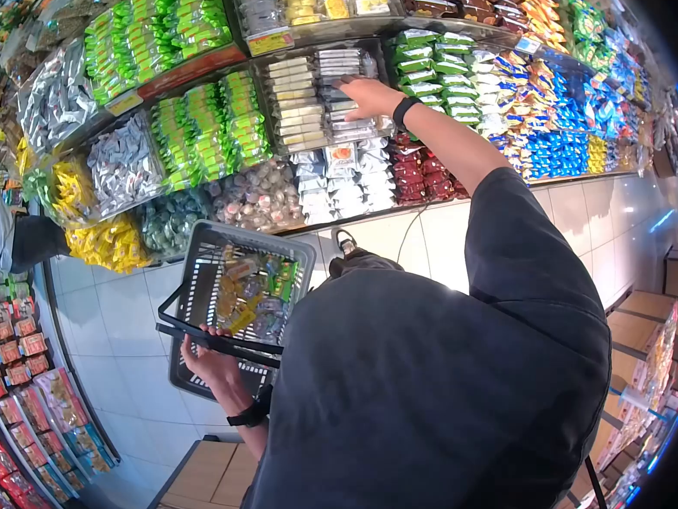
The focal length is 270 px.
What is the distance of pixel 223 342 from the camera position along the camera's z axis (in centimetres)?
48.7

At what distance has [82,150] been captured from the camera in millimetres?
458

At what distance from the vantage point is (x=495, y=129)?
55.0 cm

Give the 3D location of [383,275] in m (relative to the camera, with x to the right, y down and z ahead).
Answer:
(0.067, 0.032, 0.401)

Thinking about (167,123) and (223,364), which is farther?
(167,123)

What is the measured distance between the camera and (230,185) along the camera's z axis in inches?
31.19

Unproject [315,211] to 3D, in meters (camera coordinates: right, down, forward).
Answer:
(-0.071, -0.133, 0.819)

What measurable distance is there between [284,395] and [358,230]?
1.197m

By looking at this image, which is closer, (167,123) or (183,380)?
(167,123)

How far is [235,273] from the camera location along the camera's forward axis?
0.795 m

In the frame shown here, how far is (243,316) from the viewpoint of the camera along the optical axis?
81.4 cm

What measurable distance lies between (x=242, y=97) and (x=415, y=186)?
1.842ft

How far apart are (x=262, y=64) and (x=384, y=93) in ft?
1.000

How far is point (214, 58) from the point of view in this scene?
43.9 cm

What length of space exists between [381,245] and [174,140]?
3.732 ft

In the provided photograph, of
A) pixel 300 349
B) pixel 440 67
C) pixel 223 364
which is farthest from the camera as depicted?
pixel 440 67

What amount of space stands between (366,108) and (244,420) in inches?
25.31

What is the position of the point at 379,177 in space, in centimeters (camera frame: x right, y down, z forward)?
(12.5, -23.1, 78.0)

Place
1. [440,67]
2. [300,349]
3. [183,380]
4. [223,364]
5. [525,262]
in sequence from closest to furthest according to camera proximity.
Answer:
[525,262] < [300,349] < [223,364] < [440,67] < [183,380]

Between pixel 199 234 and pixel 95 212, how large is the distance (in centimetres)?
39.2

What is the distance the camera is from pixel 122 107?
1.088ft

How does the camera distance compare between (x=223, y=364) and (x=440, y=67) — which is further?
(x=440, y=67)

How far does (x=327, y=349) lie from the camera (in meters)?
0.324
